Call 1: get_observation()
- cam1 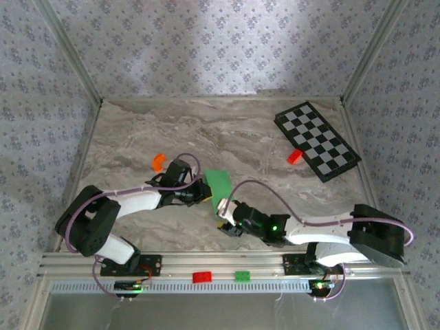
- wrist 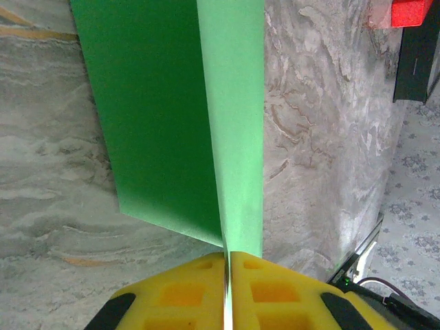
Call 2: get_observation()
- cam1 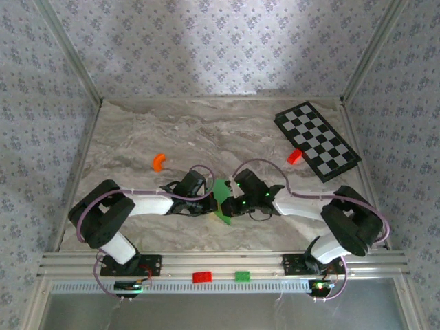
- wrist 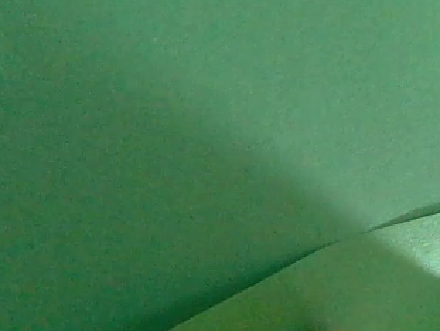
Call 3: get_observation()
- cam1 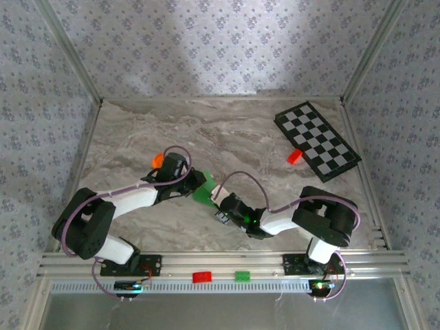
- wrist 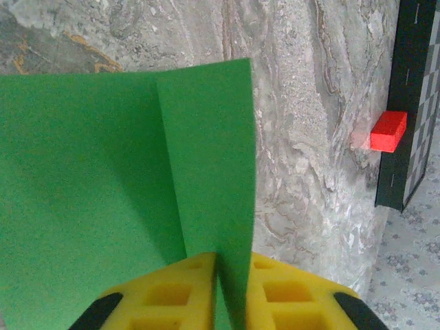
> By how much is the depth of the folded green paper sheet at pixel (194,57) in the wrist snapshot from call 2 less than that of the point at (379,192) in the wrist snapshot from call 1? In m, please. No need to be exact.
0.47
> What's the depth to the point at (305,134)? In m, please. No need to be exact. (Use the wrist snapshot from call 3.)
0.24
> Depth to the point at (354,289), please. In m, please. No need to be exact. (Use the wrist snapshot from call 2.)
0.09
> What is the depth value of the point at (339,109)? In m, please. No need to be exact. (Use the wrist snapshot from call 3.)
0.28
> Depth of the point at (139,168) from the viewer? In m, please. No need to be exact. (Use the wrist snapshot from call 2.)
0.07
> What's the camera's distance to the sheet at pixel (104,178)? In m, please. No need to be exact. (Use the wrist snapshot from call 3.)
0.10
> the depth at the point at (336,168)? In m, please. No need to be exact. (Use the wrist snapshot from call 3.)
0.31
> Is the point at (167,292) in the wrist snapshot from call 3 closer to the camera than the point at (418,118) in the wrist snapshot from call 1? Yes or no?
Yes.
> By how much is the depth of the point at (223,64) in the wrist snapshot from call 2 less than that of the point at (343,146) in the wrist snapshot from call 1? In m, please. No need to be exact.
0.22
